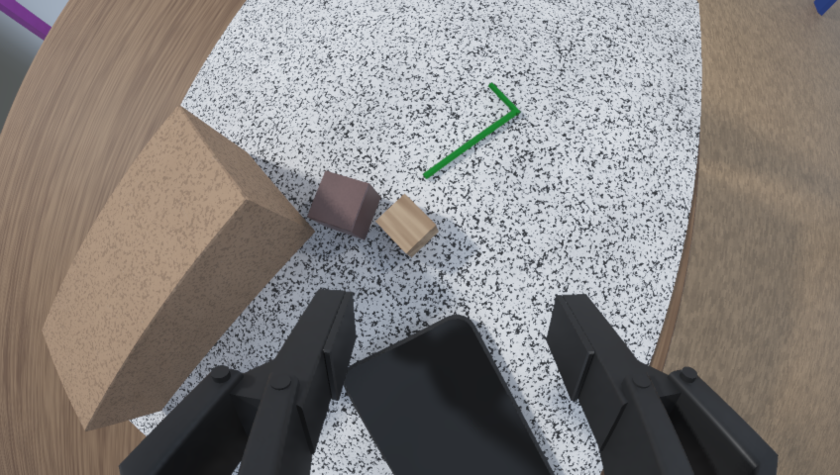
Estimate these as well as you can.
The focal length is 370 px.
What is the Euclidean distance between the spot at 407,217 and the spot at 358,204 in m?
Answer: 0.025 metres
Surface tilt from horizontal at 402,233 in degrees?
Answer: 0 degrees
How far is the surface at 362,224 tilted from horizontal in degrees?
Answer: 90 degrees
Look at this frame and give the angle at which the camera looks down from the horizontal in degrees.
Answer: 78 degrees
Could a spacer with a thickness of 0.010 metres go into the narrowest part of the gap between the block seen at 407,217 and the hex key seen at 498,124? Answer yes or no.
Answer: yes
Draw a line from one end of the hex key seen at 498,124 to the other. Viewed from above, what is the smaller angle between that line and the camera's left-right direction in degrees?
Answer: 36 degrees
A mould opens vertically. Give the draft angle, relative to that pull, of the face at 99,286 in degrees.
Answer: 90 degrees
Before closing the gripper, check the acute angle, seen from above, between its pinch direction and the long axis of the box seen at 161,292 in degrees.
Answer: 47 degrees
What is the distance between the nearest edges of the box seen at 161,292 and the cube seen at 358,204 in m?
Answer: 0.006 metres
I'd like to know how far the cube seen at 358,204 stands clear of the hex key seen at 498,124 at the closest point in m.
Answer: 0.026 metres
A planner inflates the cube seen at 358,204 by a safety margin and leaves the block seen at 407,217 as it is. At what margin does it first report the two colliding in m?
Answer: 0.008 metres
